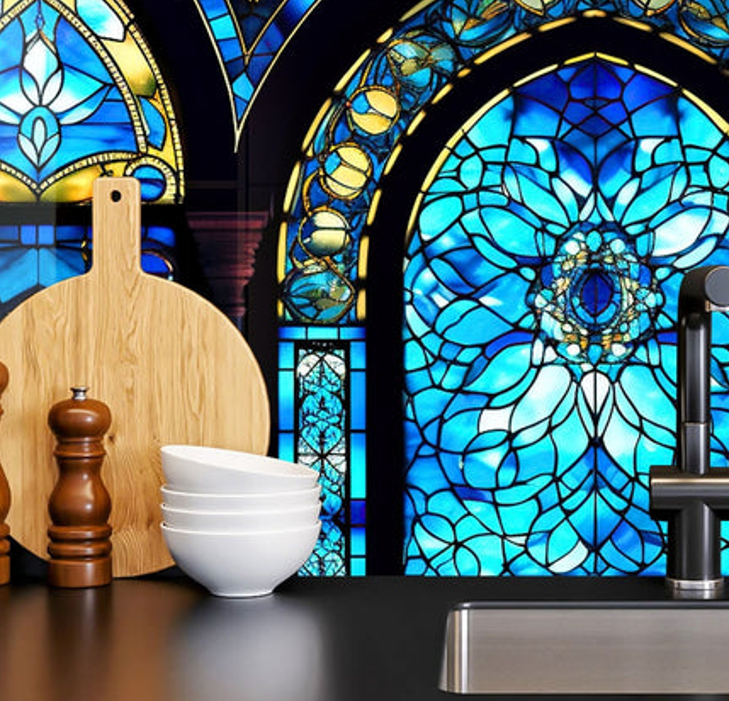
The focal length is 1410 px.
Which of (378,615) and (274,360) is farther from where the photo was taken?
(274,360)

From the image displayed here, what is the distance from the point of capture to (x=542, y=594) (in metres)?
1.68

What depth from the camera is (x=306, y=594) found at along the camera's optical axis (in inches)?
66.6

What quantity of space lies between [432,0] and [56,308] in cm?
63

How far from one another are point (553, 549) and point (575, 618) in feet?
0.75

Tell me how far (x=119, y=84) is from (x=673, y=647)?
997mm

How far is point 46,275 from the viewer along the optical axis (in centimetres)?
186

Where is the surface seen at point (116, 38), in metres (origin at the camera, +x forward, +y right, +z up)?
(1.86, -0.32, 0.41)

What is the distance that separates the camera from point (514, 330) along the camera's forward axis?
6.09 feet

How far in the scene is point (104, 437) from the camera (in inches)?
68.8

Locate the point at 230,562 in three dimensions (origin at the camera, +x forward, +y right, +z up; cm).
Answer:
(163, -15, -24)

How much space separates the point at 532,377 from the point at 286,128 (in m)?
0.46

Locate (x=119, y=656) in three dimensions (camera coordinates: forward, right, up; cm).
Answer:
(137, -23, -29)

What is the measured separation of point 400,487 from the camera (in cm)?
187

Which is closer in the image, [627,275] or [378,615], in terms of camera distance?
[378,615]

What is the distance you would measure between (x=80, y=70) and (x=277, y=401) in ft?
1.65

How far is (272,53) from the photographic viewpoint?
1.87 metres

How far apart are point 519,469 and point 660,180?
0.43m

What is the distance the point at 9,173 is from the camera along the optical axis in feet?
6.11

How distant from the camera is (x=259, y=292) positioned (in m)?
1.86
